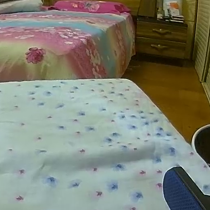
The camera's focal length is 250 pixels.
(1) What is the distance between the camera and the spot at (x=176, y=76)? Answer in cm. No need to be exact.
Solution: 213cm
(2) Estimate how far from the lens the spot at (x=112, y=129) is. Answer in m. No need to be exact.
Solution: 0.36m
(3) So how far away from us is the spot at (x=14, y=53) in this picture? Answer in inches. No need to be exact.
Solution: 30in
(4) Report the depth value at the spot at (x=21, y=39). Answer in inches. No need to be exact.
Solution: 32in
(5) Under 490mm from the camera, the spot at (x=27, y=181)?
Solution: yep
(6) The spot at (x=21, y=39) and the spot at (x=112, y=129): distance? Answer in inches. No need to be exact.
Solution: 24in
